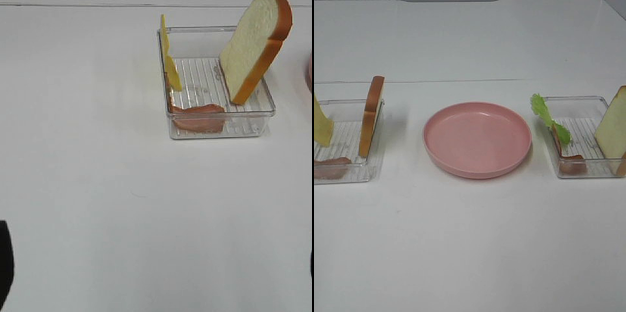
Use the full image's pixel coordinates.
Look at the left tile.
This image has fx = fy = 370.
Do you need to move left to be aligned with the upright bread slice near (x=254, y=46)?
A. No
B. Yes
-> A. No
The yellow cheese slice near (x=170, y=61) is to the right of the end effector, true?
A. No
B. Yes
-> B. Yes
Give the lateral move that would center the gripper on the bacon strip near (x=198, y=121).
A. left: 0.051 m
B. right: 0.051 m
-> B. right: 0.051 m
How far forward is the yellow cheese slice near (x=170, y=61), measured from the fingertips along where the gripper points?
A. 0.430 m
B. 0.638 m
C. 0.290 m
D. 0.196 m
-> A. 0.430 m
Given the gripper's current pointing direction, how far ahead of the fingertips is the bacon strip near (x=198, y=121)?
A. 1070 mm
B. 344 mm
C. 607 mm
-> B. 344 mm
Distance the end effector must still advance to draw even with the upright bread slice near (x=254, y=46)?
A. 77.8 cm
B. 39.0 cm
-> B. 39.0 cm
